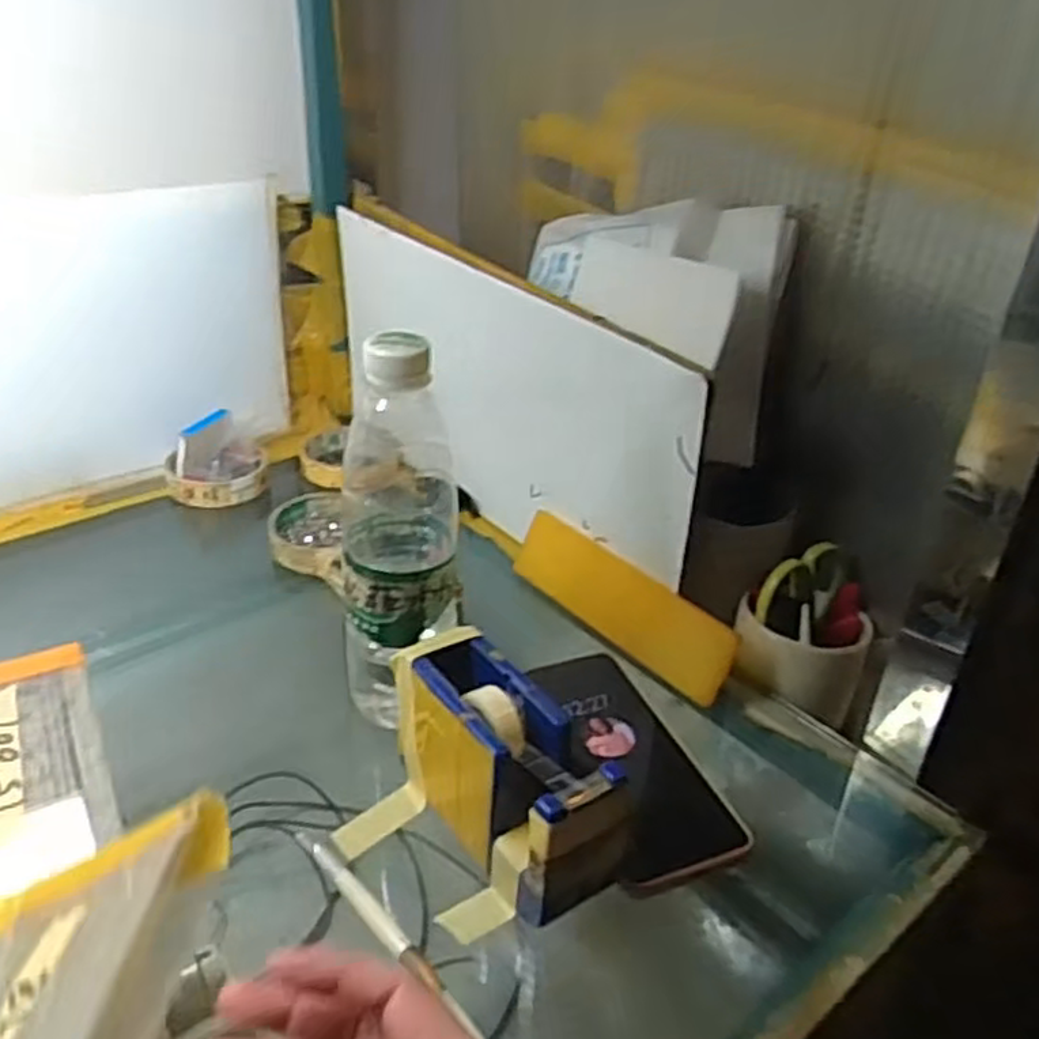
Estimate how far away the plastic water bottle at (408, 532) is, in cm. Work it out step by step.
Edges: (393, 331), (393, 730)
Actual size ≈ 21.5 cm
Size in the image = 730 − 331 = 399 px
Focal length ≈ 910 px
Depth = focal length × actual size ÷ size in the image = 910 × 21.5 ÷ 399 = 49.0 cm
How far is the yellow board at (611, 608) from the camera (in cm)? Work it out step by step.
Edges: (522, 542), (727, 677)
Actual size ≈ 16.5 cm
Size in the image = √((727 − 522)² + (677 − 542)²) = 245 px
Depth = focal length × actual size ÷ size in the image = 910 × 16.5 ÷ 245 = 61.3 cm
